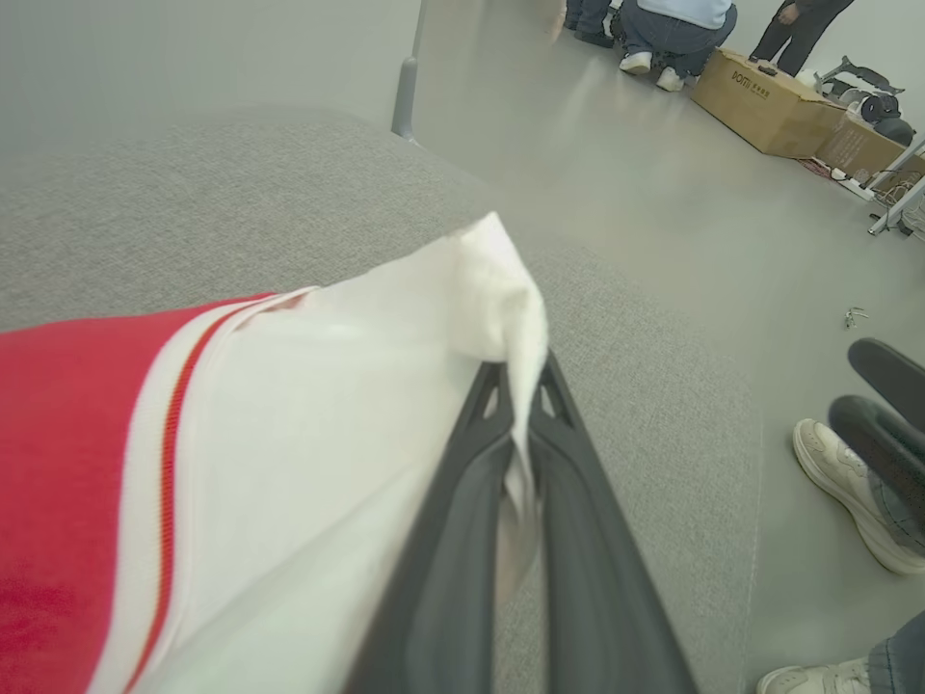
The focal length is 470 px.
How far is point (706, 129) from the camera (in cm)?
229.8
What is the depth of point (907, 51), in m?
2.627
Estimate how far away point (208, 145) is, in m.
0.323
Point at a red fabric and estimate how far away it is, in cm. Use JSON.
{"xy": [10, 403], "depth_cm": 17.5}
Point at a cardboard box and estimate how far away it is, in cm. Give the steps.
Location: (763, 104)
Endpoints: (704, 70), (822, 142)
Apparent size = sqrt((822 - 704)^2 + (142 - 70)^2) = 138 px
Actual size ≈ 67.7 cm
Distance = focal length * actual size / apparent size = 470 * 67.7 / 138 = 230.6 cm
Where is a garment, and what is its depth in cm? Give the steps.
Location: (661, 35)
Endpoints: (625, 37), (723, 42)
Apparent size = sqrt((723 - 625)^2 + (42 - 37)^2) = 98 px
Actual size ≈ 49.5 cm
Distance = focal length * actual size / apparent size = 470 * 49.5 / 98 = 237.4 cm
